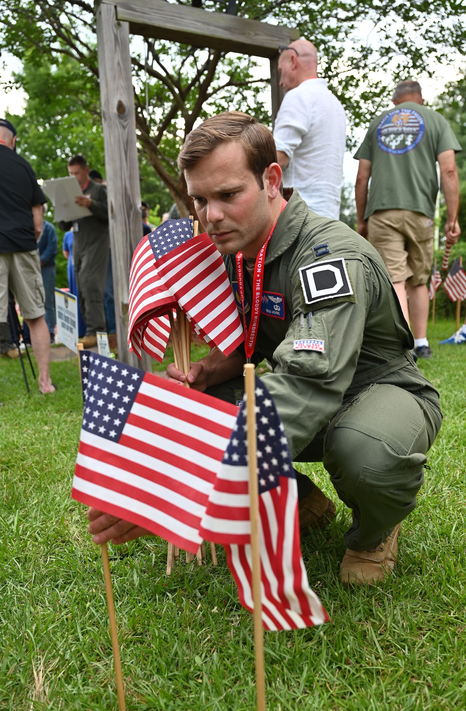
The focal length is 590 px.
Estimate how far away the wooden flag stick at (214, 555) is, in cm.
217.2
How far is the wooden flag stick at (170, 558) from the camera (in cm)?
210.4
